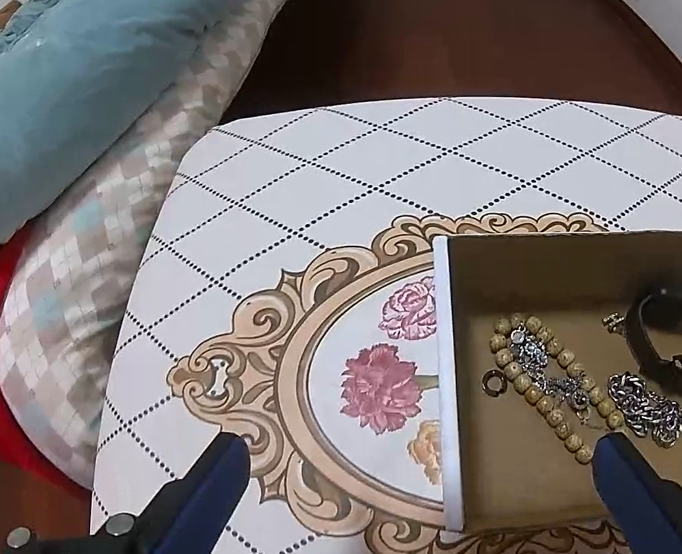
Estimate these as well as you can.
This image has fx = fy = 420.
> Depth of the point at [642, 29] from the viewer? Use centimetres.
99.8
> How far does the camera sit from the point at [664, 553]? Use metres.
0.051
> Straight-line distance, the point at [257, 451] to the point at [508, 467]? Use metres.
0.131
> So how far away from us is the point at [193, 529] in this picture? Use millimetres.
76
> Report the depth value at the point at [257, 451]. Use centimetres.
21.1
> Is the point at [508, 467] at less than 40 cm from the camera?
Yes.
